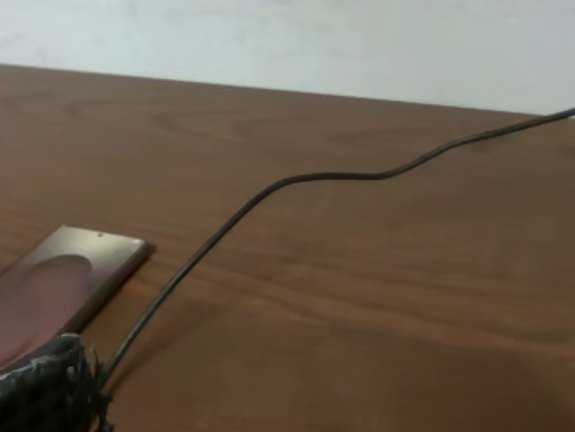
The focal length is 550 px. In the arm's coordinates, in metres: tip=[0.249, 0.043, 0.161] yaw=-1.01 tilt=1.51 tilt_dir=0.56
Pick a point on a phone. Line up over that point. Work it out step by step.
Phone: at (52, 289)
Where the gripper would land: below the picture
Error right in the picture ≈ -0.179 m
Error up in the picture ≈ 0.189 m
Picture right, in the arm's axes = (cos(yaw), sin(yaw)) = (cos(-1.01), sin(-1.01)) = (0.532, -0.847)
Picture up, in the arm's axes = (-sin(yaw), cos(yaw)) = (0.847, 0.532)
Move = error right × picture right + error up × picture up = -0.179 × (0.532, -0.847) + 0.189 × (0.847, 0.532) = (0.065, 0.252) m
New position = tip + move = (0.249, 0.043) + (0.065, 0.252) = (0.314, 0.295) m
Distance to move = √(0.065² + 0.252²) = 0.260 m
Lined up to begin with (within 0.02 m)? 0.260 ≥ 0.02, so no
